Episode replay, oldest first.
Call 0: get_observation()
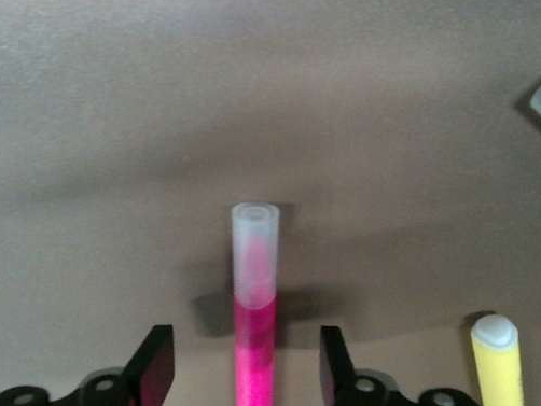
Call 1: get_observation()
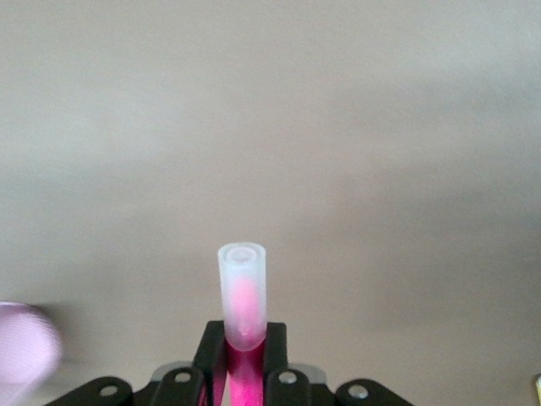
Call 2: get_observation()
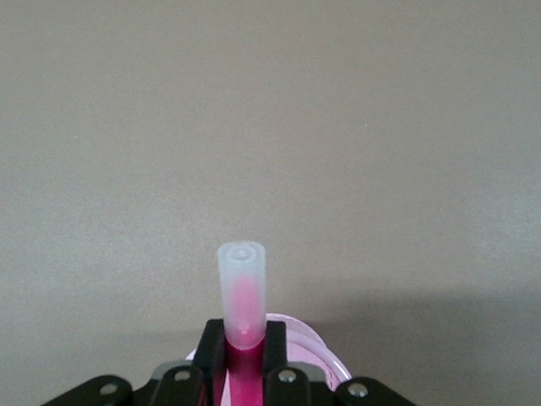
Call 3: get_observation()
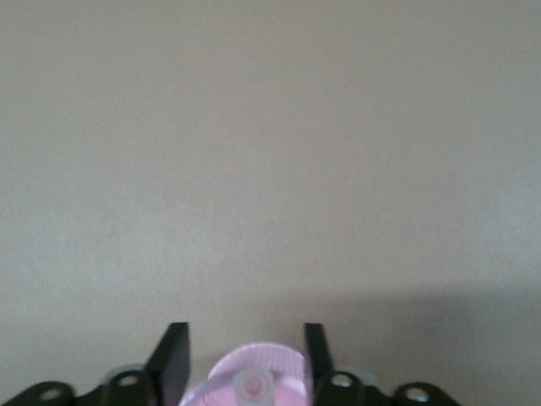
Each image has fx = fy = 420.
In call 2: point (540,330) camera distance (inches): 10.5
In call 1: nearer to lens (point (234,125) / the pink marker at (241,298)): pink marker at (241,298)
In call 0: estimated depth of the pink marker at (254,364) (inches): 6.4
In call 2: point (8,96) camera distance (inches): 12.5
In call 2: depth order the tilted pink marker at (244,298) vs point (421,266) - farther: point (421,266)
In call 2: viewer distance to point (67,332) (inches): 11.1
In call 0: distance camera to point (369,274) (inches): 6.1
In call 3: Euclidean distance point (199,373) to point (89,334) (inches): 3.0
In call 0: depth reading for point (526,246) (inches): 5.7
